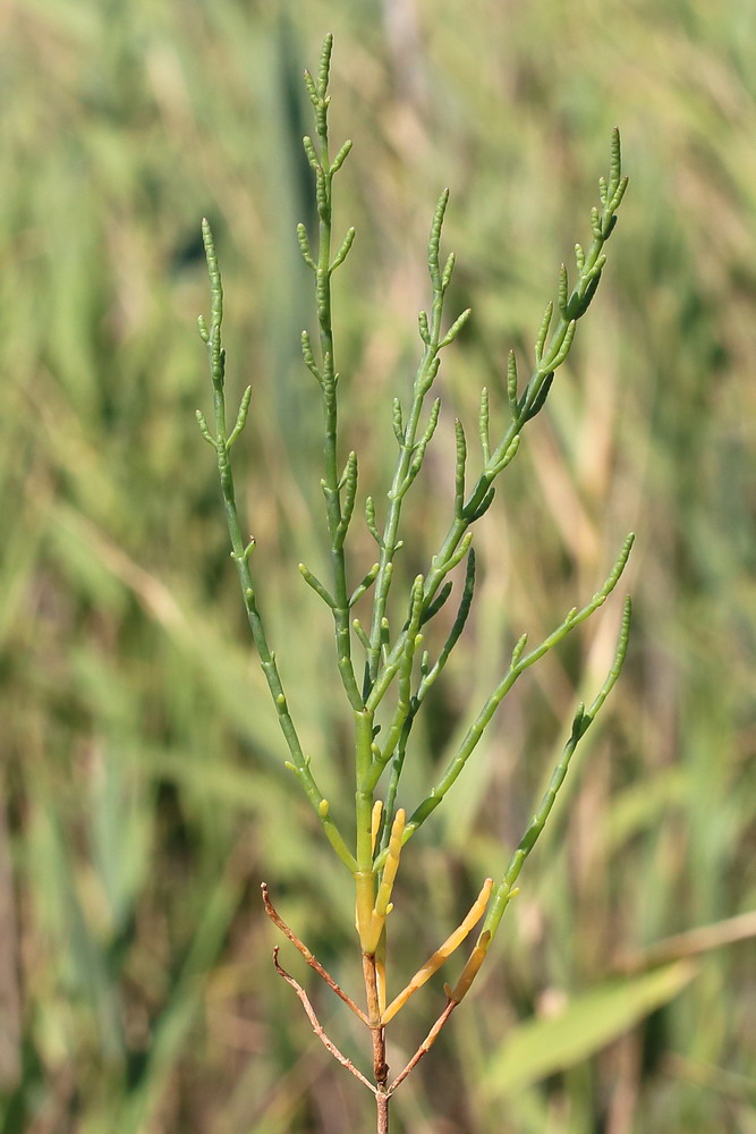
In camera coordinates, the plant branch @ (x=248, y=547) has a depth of 16.2 inches.
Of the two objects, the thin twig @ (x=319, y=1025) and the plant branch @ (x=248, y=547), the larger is the plant branch.
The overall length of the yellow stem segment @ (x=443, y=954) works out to 1.5 inches.
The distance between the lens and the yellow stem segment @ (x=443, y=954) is 16.8 inches.
